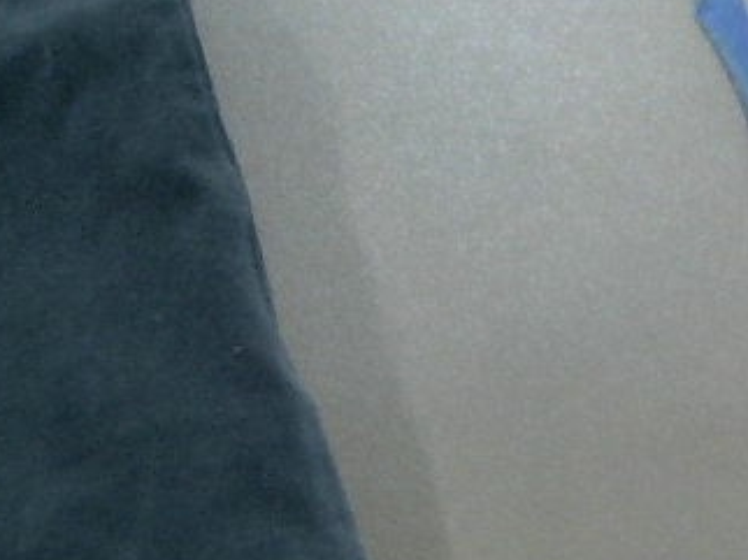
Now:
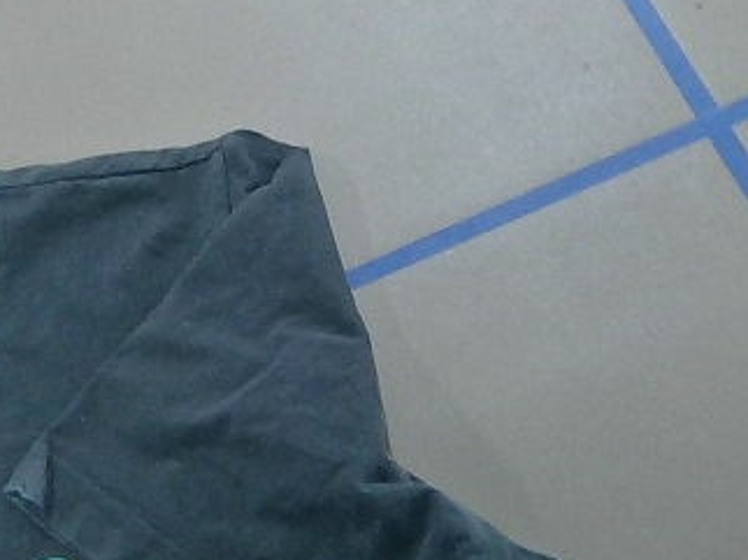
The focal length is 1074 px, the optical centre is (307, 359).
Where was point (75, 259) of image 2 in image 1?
out of view
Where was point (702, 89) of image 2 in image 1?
out of view
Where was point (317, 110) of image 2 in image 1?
out of view
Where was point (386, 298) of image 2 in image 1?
out of view
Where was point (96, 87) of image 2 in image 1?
out of view
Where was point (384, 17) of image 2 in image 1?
out of view
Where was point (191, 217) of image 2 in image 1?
out of view
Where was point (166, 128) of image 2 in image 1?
out of view
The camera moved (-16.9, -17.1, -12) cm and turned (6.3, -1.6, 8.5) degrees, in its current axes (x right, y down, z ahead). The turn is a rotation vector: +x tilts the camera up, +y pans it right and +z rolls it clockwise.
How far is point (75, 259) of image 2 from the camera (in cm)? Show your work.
Same point in image 1: out of view, so can't triangulate
Depth by eye ≈ 50.5 cm
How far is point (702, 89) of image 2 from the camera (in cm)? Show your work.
Same point in image 1: out of view, so can't triangulate
Depth by eye ≈ 45.2 cm
